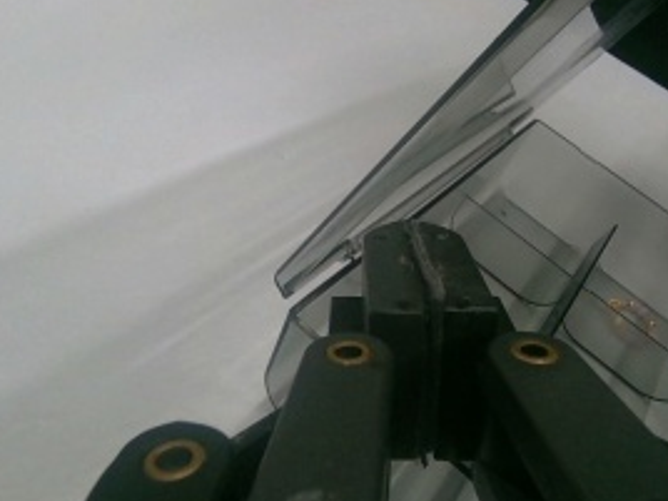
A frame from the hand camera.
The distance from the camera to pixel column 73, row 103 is 9.0 in.
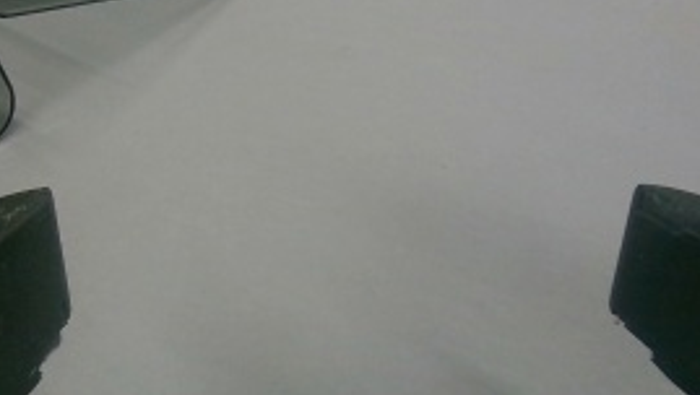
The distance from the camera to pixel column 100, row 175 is 6.8 in.
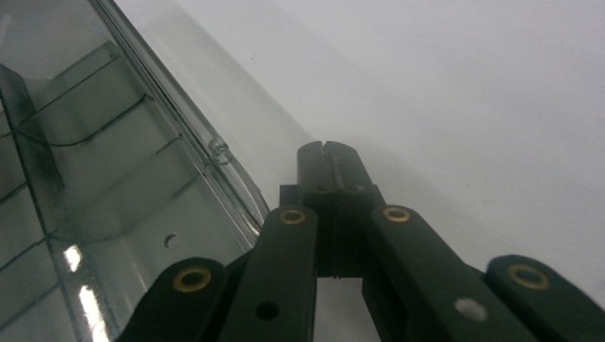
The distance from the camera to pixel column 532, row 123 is 4.6 in.
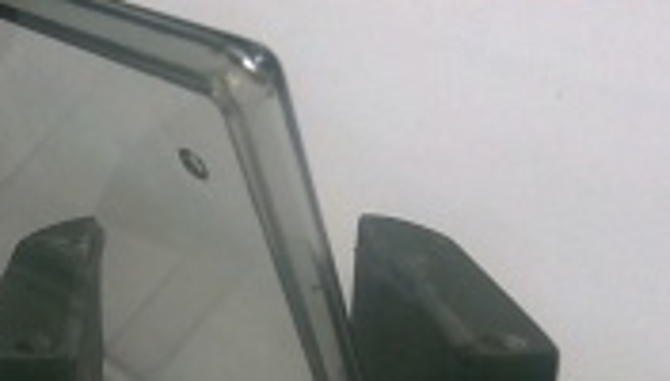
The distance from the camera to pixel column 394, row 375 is 3.5 in.
